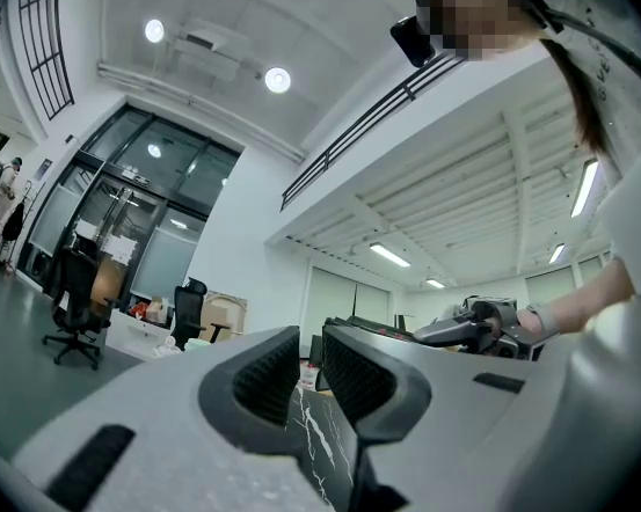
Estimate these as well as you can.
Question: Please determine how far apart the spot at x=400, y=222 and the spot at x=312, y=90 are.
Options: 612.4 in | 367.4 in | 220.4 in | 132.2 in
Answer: 132.2 in

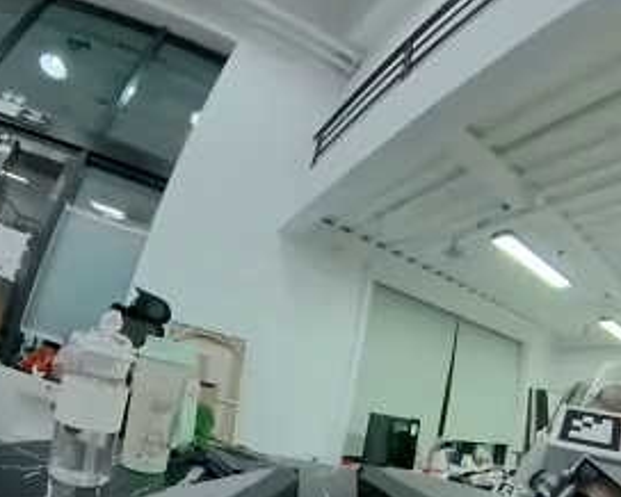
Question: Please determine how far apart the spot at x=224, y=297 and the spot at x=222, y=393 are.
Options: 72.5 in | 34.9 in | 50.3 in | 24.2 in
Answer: 34.9 in

